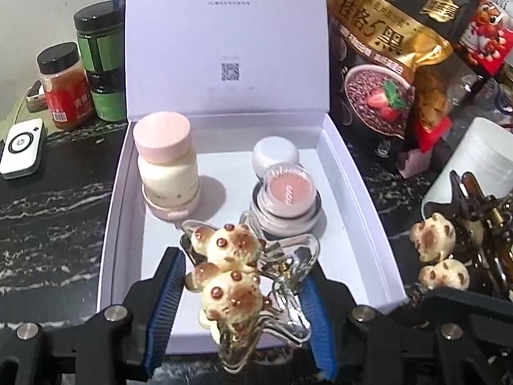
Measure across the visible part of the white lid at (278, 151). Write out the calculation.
True span ≈ 4.9 cm
Edge pixels: (252, 161), (295, 145)
Apparent span = √((295 − 252)² + (161 − 145)²) = 46 px
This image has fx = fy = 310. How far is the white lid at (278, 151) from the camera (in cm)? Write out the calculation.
Distance from the camera = focal length × true span / apparent span = 310 × 4.9 / 46 = 33.0 cm
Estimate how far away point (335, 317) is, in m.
0.077
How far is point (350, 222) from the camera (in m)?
0.286
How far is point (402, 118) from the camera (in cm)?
31.4
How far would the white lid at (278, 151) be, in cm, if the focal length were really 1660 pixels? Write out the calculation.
Distance from the camera = focal length × true span / apparent span = 1660 × 4.9 / 46 = 176.8 cm
